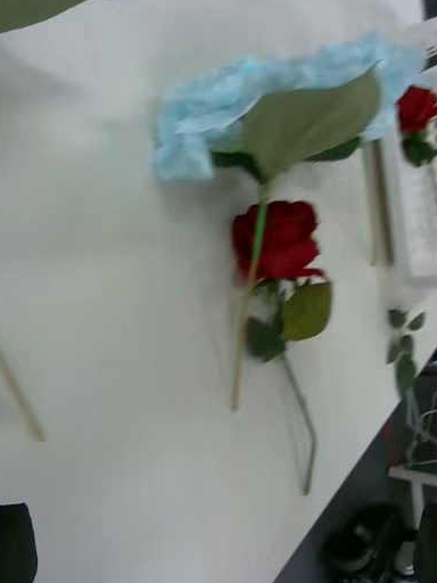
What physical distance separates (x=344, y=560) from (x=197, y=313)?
7.462ft

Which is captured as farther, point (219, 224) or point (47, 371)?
point (219, 224)

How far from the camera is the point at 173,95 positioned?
30.8 cm

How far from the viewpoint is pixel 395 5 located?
0.779 metres

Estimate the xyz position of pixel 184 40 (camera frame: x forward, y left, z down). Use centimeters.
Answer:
(36.3, 2.7, -20.4)

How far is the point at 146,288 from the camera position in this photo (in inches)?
12.65

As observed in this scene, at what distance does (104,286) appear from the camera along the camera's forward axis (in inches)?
11.58

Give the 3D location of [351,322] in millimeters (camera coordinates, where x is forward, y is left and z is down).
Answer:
(584, -174, 41)

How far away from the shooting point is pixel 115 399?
297 millimetres

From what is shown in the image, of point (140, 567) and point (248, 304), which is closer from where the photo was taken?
point (140, 567)

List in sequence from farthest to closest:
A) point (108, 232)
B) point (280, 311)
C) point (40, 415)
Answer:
point (280, 311)
point (108, 232)
point (40, 415)

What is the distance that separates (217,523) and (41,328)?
22.9 cm

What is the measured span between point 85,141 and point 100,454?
202 millimetres

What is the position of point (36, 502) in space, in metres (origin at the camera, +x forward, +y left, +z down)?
(0.253, 0.103, 0.121)

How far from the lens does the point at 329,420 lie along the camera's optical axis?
0.529 meters

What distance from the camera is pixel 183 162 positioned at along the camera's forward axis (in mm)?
302

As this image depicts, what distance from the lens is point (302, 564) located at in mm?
1955

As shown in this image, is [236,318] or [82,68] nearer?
[82,68]

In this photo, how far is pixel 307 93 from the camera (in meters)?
0.245

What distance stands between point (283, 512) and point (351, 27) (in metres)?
0.635

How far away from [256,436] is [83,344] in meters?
0.209

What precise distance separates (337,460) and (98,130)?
45.7cm

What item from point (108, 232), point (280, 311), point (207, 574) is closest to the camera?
point (108, 232)
